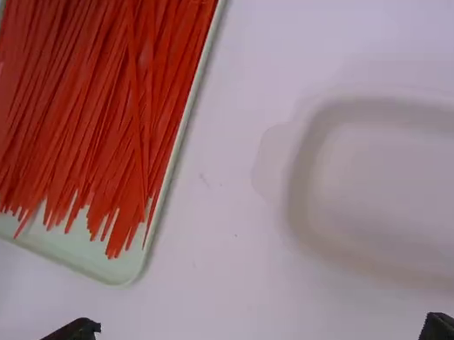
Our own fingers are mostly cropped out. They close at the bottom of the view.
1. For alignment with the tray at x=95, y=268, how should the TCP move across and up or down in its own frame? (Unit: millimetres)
Left 169mm, then down 133mm.
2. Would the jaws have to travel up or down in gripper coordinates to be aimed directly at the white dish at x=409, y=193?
Down.
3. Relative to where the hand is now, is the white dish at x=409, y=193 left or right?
Right.
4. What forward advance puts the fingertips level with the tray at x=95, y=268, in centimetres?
21.8cm.
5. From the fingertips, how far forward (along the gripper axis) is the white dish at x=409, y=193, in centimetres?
18.8cm.
